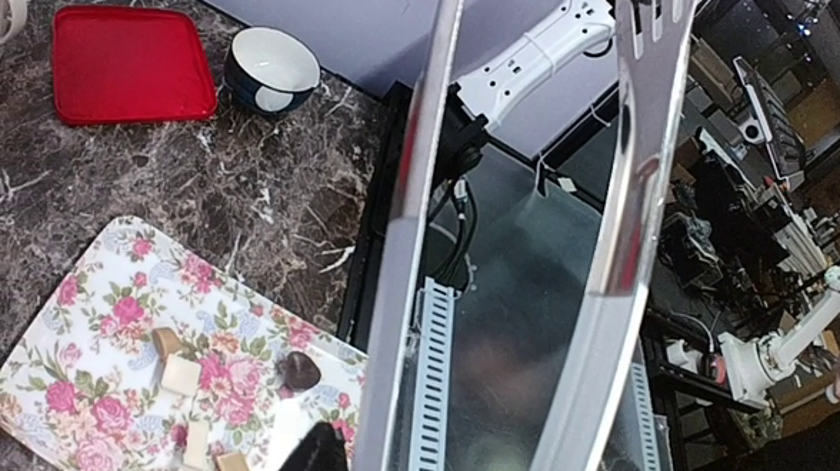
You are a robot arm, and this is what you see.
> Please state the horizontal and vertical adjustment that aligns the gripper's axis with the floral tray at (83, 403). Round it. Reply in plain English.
Approximately 26 centimeters to the left and 16 centimeters down.
